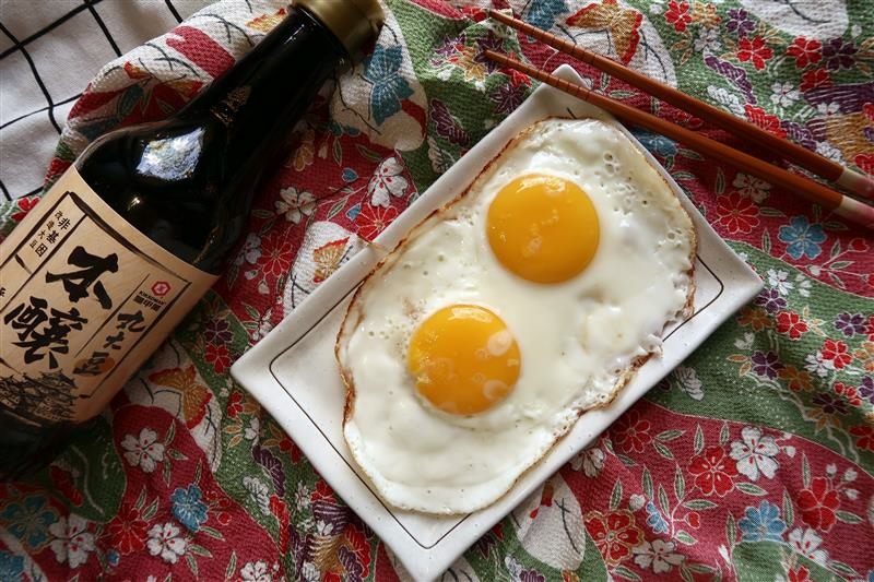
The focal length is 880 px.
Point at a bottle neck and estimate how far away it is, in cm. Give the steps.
Position in the image: (271, 85)
Opposite edges: (227, 138), (328, 28)
Size in pixels = sqrt((328 - 227)**2 + (138 - 28)**2) = 149 px
Physical size ~ 5.0 cm
Depth = focal length * physical size / size in pixels = 880 * 5.0 / 149 = 29.5 cm
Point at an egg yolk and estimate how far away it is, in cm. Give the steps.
Position in the image: (543, 228)
Opposite edges: (495, 198), (591, 259)
Size in pixels = sqrt((591 - 495)**2 + (259 - 198)**2) = 114 px
Physical size ~ 4.0 cm
Depth = focal length * physical size / size in pixels = 880 * 4.0 / 114 = 30.9 cm
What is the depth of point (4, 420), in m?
0.295
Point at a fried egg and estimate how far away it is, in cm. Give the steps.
Position in the image: (510, 316)
Opposite edges: (373, 483), (645, 158)
Size in pixels = sqrt((645 - 373)**2 + (483 - 158)**2) = 424 px
Physical size ~ 15.2 cm
Depth = focal length * physical size / size in pixels = 880 * 15.2 / 424 = 31.5 cm
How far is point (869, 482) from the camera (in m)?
0.313
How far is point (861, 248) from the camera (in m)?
0.317
